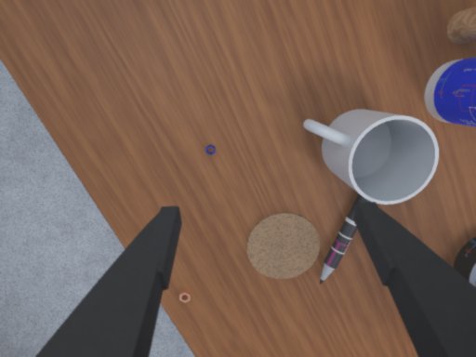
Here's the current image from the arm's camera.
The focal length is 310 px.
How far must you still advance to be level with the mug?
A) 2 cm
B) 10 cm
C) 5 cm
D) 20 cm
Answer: D
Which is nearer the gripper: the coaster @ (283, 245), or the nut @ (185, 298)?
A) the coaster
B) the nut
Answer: A
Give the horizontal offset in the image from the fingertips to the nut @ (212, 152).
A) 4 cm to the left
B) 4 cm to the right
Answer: A
